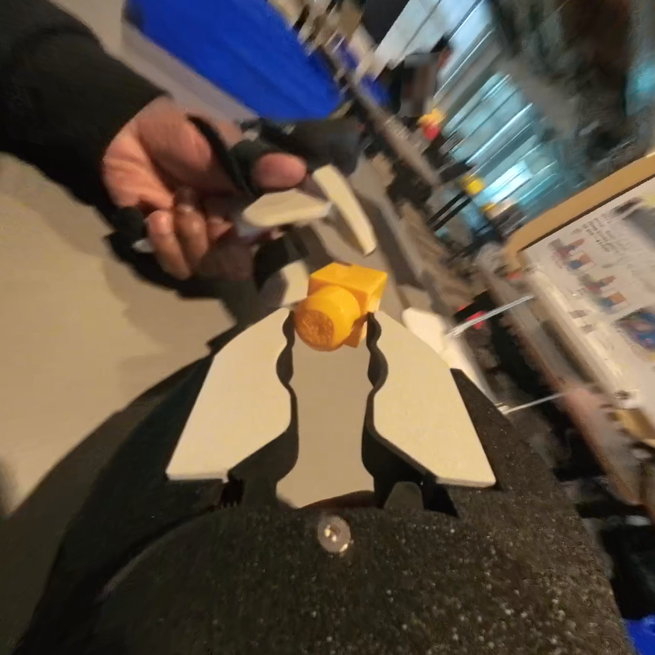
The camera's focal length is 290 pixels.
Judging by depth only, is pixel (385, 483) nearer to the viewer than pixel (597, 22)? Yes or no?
Yes.
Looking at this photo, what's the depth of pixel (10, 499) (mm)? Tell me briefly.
Approximately 121 millimetres.
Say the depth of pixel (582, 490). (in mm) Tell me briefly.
About 1633 millimetres.
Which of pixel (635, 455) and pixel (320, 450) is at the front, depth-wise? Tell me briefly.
Pixel (320, 450), I think.
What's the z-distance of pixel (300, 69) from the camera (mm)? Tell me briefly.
Depth: 449 millimetres.
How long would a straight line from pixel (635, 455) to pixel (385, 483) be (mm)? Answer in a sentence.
They're about 2269 millimetres apart.
